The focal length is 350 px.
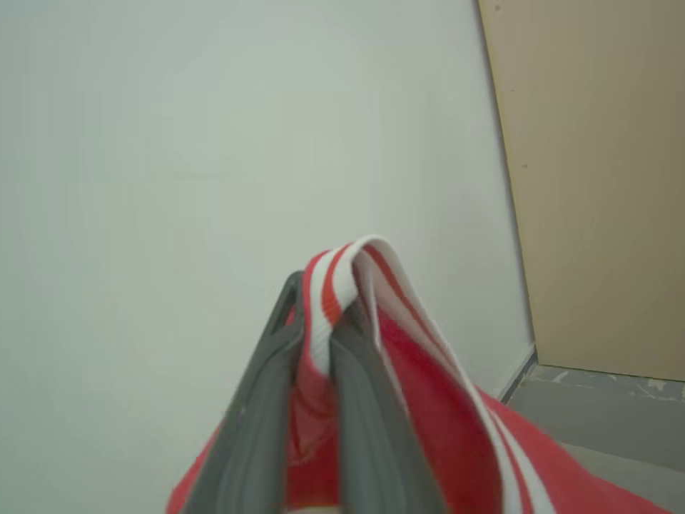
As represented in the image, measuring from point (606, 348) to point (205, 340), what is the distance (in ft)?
3.630

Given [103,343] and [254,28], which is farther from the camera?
[254,28]

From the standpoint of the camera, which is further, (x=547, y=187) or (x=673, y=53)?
(x=547, y=187)

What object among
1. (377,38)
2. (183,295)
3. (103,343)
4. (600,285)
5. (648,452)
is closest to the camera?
(103,343)

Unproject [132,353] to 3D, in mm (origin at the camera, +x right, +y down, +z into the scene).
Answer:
(-263, 121, 405)

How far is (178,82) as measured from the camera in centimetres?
42.7

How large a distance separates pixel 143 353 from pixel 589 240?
3.516ft

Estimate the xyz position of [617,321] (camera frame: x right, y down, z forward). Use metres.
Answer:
(0.749, 0.177, 0.979)

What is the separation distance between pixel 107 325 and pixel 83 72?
0.287m

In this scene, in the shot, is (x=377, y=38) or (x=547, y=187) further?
(x=547, y=187)

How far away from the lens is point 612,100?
836mm

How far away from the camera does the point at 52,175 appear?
1.094 ft

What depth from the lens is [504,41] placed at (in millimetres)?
949

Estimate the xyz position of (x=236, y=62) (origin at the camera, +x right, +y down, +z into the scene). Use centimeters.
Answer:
(-14.9, -27.4, 48.4)

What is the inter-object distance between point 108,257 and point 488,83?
3.451 ft

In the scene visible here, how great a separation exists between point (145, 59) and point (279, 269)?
33.6 centimetres

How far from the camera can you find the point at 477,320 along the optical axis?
0.953m

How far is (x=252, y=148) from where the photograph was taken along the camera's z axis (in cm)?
51.1

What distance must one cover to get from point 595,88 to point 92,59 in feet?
3.297

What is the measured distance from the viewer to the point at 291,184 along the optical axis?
57.3cm

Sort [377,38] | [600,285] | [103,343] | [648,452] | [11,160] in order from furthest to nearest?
[600,285]
[648,452]
[377,38]
[103,343]
[11,160]

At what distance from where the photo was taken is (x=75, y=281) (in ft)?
1.218

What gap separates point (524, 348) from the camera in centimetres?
122.0
